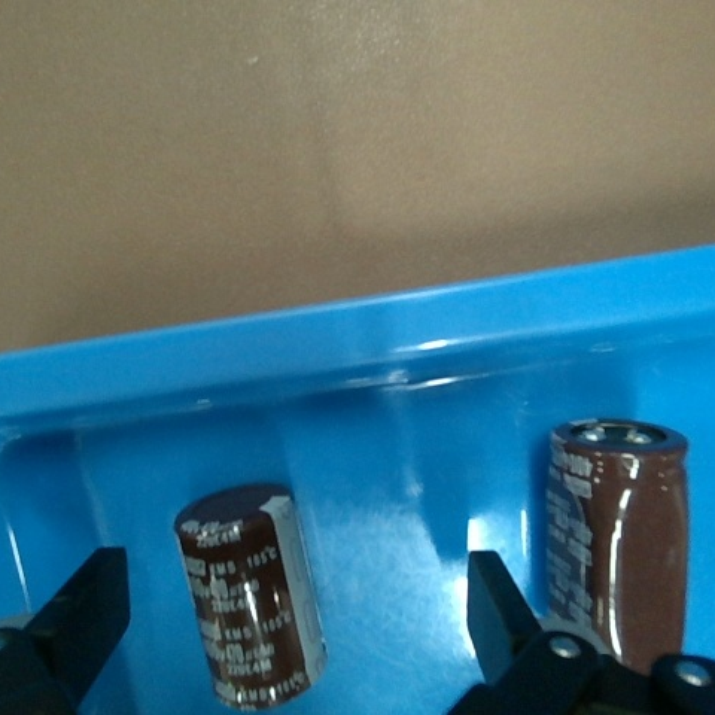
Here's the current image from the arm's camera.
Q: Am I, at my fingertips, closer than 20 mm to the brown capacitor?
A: No.
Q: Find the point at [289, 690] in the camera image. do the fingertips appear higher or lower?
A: Higher.
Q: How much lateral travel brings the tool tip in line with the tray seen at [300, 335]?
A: Right 3 mm.
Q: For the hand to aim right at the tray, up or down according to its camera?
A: Up.
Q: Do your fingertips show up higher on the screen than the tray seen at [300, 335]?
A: No.
